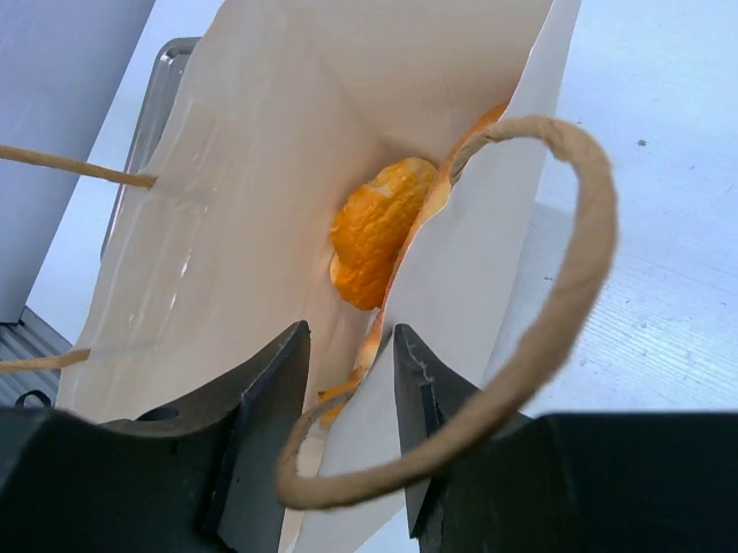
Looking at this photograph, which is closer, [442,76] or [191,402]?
[191,402]

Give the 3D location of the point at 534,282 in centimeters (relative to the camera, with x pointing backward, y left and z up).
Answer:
(-40.5, -14.8, 0.1)

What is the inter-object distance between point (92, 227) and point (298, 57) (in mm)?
589

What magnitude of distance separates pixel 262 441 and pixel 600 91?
1.454 feet

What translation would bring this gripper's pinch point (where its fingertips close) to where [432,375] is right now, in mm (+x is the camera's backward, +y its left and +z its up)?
(51, -20, -3)

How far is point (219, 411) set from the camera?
76 mm

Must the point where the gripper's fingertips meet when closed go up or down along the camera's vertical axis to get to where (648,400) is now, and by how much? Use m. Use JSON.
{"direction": "down", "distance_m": 0.077}

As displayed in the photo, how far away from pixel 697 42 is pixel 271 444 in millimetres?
477

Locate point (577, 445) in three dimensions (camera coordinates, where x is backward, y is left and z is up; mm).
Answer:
(-32, -15, -12)

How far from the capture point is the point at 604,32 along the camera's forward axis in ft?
1.35

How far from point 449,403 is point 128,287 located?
0.524ft

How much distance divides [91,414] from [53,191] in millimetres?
675

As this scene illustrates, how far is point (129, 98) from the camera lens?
2.213 feet

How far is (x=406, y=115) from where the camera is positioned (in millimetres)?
277

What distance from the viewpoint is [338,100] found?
10.04 inches

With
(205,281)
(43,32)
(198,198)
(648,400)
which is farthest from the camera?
(43,32)

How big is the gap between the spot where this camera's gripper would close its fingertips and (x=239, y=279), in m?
0.12

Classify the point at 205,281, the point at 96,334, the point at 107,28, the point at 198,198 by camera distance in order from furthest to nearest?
the point at 107,28, the point at 205,281, the point at 198,198, the point at 96,334

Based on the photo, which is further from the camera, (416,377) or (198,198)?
(198,198)

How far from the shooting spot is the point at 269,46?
200 millimetres

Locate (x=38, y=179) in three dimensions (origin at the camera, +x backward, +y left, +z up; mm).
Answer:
(-685, 508, 160)

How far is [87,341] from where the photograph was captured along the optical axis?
18.2 centimetres

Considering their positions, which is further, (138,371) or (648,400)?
(648,400)

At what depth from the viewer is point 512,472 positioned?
3.9cm

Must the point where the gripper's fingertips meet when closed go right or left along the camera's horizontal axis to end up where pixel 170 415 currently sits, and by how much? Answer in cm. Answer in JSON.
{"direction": "left", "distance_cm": 2.7}

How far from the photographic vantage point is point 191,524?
0.06 metres

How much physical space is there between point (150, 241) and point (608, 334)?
13.84 inches
